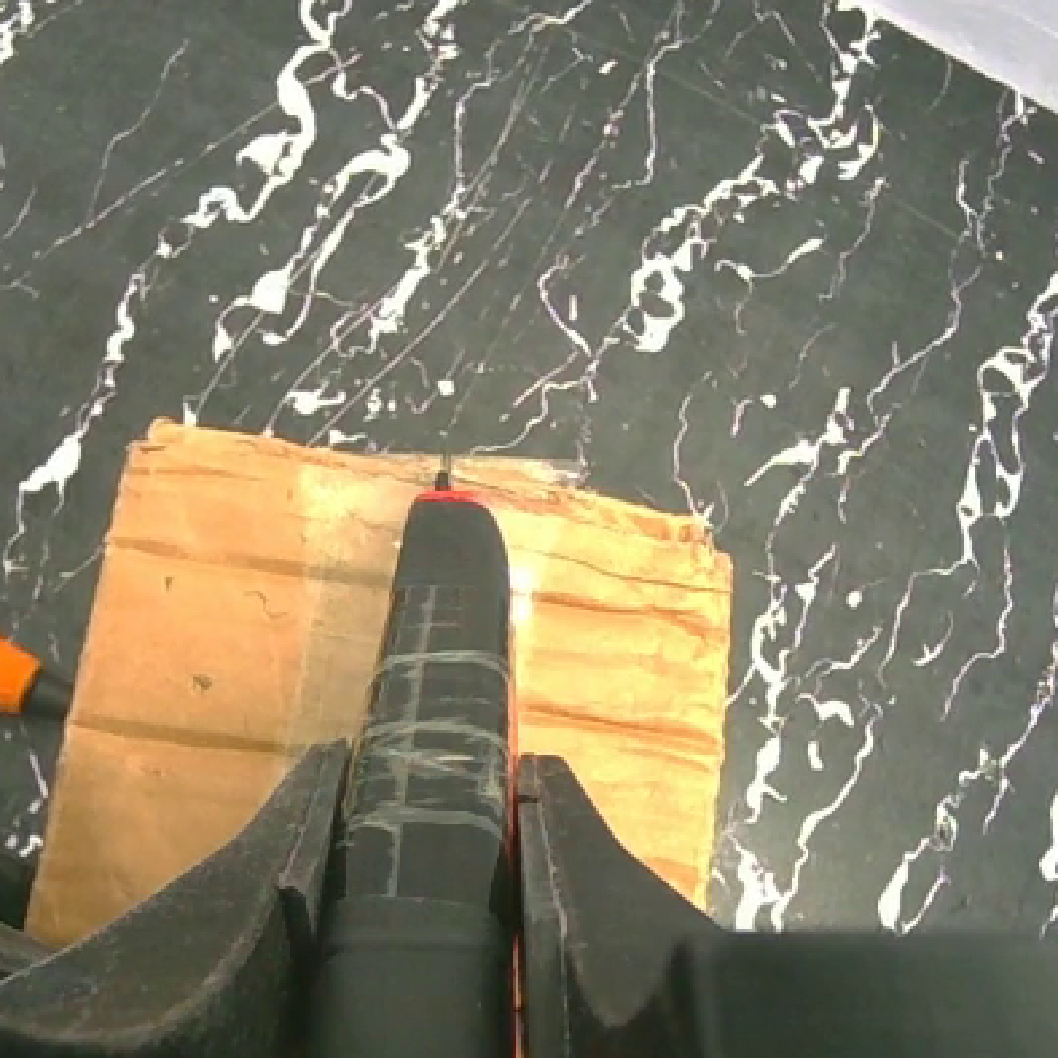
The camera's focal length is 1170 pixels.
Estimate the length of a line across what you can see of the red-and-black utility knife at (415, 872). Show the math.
Actual size ≈ 1.8 cm
Endpoints: (331, 872), (514, 872)
Size in pixels = 514 - 331 = 183 px
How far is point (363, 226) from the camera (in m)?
0.478
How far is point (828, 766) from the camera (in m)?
0.470
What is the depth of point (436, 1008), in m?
0.100
